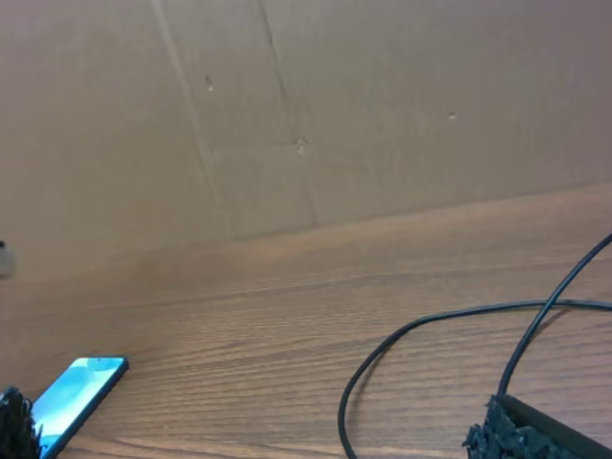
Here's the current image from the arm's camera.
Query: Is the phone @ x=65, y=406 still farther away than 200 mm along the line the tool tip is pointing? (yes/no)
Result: yes
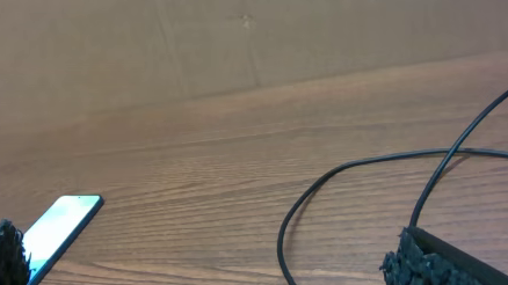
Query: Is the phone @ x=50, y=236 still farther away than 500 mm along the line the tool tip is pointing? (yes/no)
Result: no
